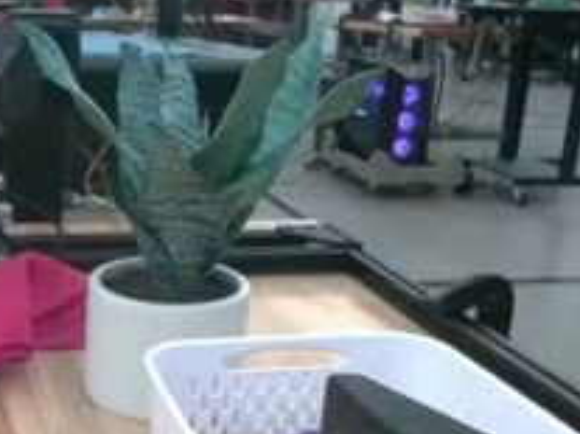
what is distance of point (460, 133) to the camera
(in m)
5.590 meters.
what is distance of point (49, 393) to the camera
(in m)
0.544 meters.
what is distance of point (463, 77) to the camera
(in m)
5.655 meters.
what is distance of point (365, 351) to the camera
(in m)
0.463 meters.
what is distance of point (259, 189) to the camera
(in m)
0.507 meters.
